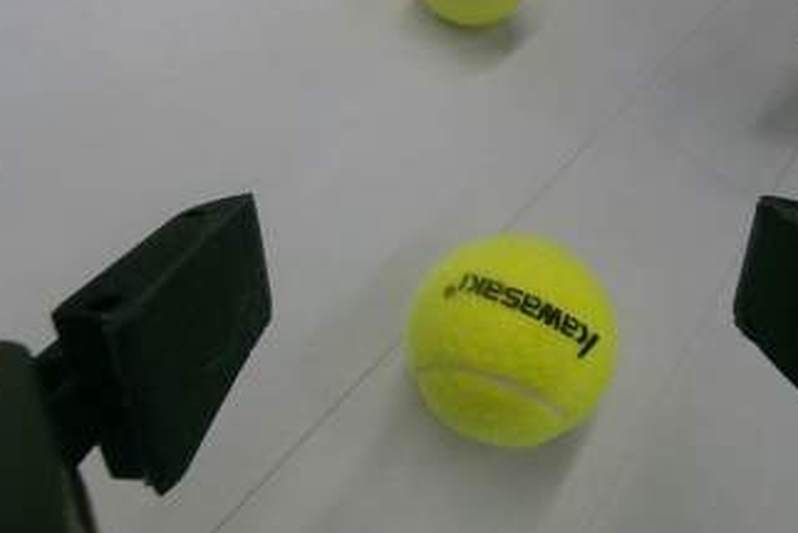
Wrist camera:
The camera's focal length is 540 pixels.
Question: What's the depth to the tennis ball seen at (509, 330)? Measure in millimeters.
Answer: Depth: 144 millimeters.

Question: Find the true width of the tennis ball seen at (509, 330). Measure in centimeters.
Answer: 6.0 centimeters

